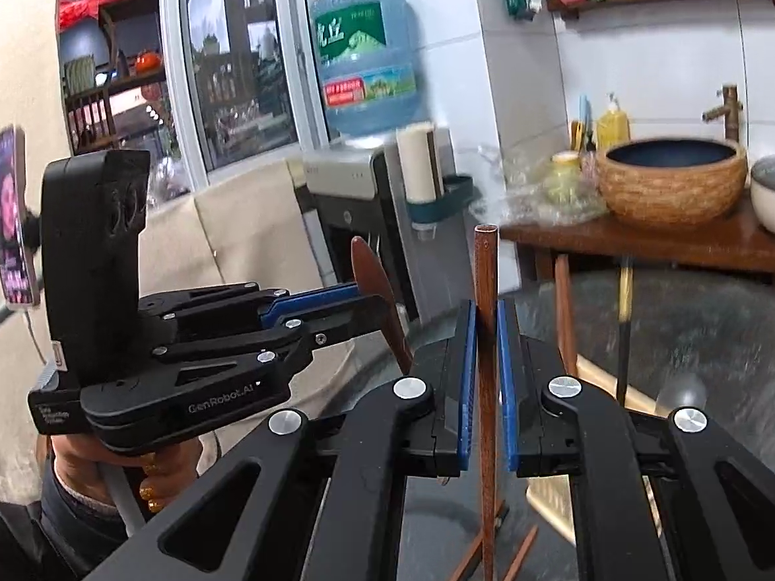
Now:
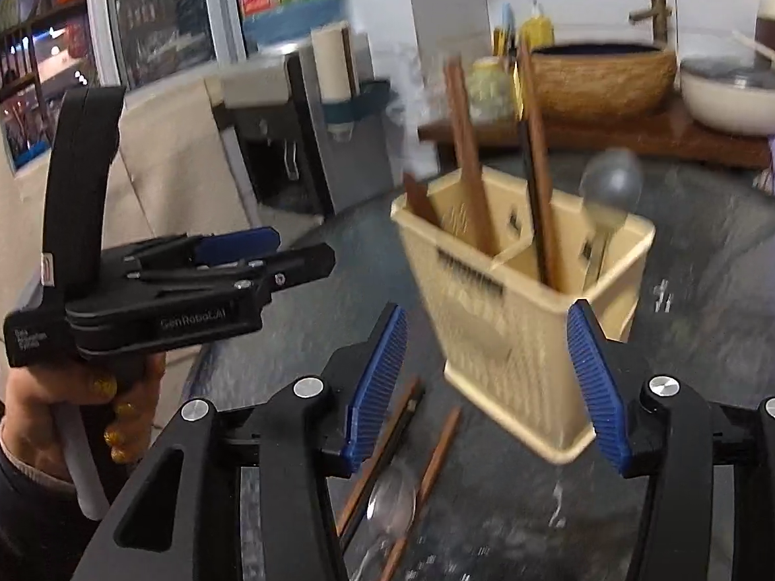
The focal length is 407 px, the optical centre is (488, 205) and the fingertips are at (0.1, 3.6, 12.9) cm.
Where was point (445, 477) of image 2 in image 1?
[523, 575]
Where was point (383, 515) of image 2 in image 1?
out of view
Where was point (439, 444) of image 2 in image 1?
[519, 552]
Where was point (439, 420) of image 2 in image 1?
[520, 535]
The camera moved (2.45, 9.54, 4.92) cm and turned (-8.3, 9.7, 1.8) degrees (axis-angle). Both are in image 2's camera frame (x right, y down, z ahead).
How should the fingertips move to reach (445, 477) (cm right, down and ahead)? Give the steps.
In image 1: (523, 575)
Lens distortion: too large to triangulate
Depth ≈ 23.2 cm
Right of the camera ≈ -2.9 cm
Down from the camera ≈ 18.6 cm
Offset = (right, down, depth) - fingertips = (-2.9, 18.6, 23.2) - (0.1, 3.6, 12.9) = (-3.0, 15.0, 10.3) cm
Between the fingers? no
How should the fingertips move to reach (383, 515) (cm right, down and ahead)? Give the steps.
In image 1: out of view, so can't triangulate
Depth ≈ 19.9 cm
Right of the camera ≈ -6.8 cm
Down from the camera ≈ 20.0 cm
Offset = (right, down, depth) - fingertips = (-6.8, 20.0, 19.9) - (0.1, 3.6, 12.9) = (-6.9, 16.4, 7.0) cm
Between the fingers? no
